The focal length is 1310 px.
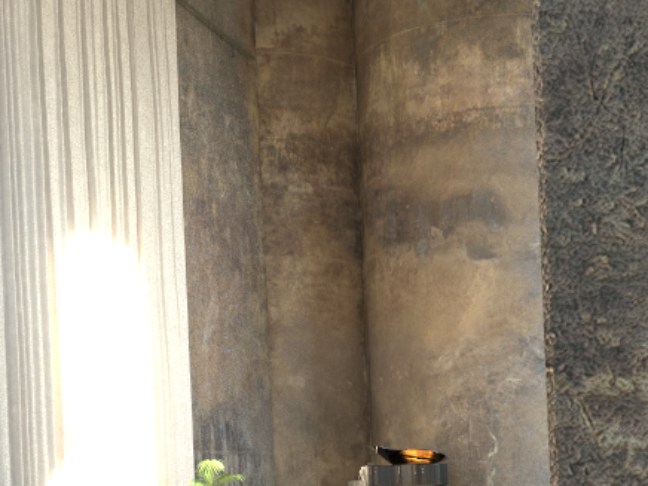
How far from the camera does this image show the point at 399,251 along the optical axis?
2385 cm

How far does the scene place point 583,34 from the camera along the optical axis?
131 cm

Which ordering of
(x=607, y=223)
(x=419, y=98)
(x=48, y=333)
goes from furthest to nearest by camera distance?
(x=419, y=98) → (x=48, y=333) → (x=607, y=223)

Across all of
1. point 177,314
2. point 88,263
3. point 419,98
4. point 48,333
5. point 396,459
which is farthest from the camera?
point 419,98

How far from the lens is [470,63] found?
23541mm

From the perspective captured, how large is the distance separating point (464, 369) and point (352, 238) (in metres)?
3.96

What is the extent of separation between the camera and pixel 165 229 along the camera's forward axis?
20.0 meters

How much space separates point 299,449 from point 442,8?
8.18 meters

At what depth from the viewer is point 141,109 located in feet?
64.5

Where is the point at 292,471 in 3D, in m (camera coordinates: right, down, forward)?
(-0.60, 4.17, 23.79)

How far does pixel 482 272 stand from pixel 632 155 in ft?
71.4

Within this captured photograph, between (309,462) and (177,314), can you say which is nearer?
(177,314)

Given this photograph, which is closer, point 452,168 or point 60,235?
point 60,235

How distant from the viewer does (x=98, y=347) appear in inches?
687

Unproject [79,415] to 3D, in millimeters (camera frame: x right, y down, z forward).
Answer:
(-3126, 2190, 16742)

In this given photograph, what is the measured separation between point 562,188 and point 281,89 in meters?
24.0

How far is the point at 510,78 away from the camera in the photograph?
23.4 m

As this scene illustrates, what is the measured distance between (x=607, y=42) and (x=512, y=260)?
21741mm

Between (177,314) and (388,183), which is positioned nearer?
(177,314)

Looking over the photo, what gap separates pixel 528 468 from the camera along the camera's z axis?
22191 millimetres

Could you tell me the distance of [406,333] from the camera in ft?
77.1

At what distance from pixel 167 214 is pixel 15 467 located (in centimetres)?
584

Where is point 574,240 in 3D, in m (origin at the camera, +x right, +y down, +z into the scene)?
(0.24, 0.00, 1.28)
